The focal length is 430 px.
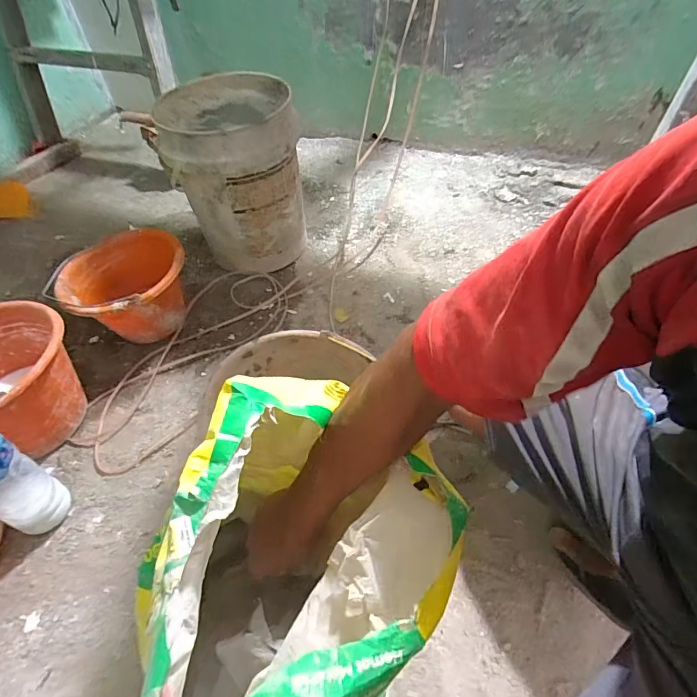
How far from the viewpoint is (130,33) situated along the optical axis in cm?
117.6

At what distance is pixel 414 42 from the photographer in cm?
120.9

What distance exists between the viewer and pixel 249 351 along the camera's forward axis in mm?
720

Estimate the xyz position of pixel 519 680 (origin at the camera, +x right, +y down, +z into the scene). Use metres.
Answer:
(0.231, 0.449, 0.591)

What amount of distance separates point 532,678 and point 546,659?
3.1 cm

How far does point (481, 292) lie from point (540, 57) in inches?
47.30

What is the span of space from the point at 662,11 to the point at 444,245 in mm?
687

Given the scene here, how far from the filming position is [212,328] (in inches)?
39.00

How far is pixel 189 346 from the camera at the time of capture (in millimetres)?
956

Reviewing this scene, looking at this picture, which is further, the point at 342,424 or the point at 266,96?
the point at 266,96

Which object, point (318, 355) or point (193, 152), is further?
point (193, 152)

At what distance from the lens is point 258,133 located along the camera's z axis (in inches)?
32.84

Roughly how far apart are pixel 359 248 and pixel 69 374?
733 millimetres

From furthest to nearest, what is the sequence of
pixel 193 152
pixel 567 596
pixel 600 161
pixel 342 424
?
pixel 600 161, pixel 193 152, pixel 567 596, pixel 342 424

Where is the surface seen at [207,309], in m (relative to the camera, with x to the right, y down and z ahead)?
(-0.332, -0.093, 1.004)

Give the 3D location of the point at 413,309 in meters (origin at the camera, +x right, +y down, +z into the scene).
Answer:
(0.152, -0.093, 1.009)

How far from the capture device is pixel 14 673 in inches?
23.90

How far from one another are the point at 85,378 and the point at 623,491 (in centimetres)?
99.4

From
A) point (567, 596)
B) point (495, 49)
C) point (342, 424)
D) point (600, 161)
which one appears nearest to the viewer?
point (342, 424)

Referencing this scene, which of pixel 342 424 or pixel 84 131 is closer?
pixel 342 424

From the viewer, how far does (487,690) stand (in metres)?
0.584

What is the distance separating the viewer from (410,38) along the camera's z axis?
1.203 m

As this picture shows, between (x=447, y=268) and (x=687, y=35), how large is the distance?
2.472 feet
